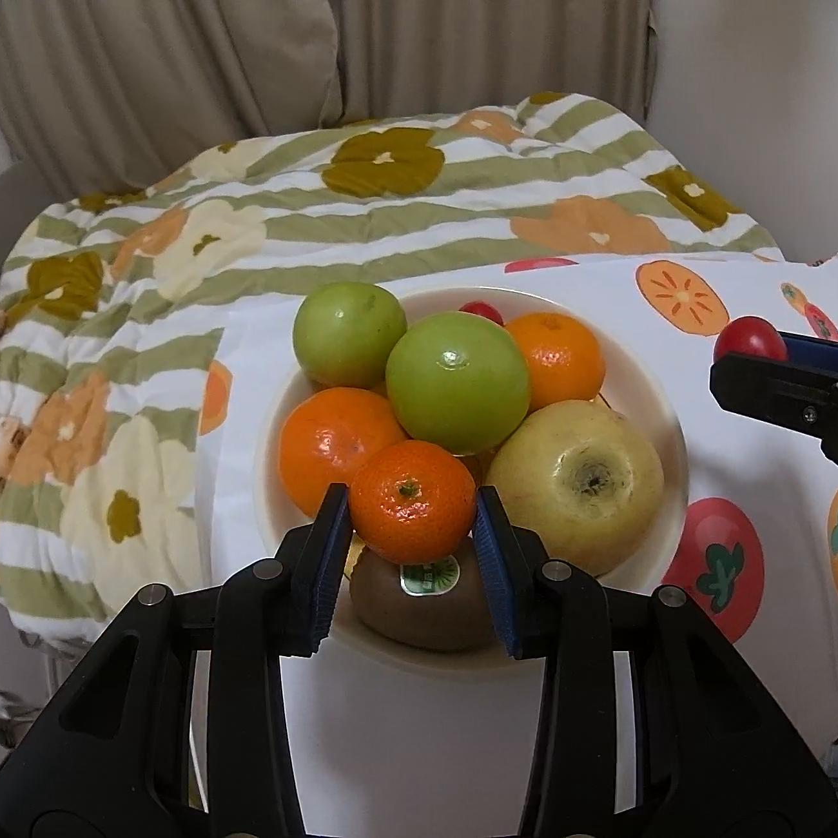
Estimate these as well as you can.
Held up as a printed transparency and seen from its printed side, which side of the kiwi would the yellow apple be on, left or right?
Right
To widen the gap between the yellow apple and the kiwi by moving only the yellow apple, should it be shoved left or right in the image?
Right
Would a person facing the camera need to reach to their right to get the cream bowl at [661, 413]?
No
